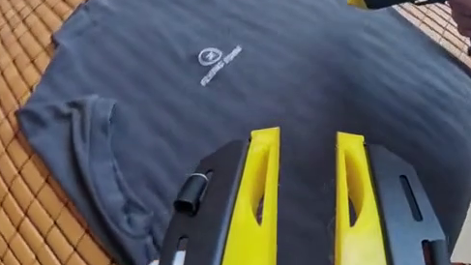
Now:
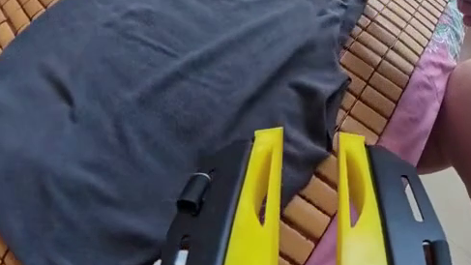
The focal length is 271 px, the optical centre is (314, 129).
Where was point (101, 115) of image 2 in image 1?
hidden
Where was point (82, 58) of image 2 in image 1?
[189, 109]
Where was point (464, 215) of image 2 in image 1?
out of view
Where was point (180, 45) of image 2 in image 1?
[283, 94]
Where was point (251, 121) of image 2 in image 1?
hidden
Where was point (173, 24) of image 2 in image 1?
[272, 73]
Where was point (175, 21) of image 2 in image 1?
[273, 70]
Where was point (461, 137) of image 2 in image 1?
out of view
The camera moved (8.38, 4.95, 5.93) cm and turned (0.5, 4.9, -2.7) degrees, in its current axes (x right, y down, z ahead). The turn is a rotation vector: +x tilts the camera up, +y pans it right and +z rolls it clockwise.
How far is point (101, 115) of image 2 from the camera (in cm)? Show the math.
In image 1: hidden, so can't triangulate
Depth ≈ 21.7 cm
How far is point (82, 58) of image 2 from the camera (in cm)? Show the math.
In image 1: (189, 109)
Lens distortion: too large to triangulate
Depth ≈ 22.9 cm
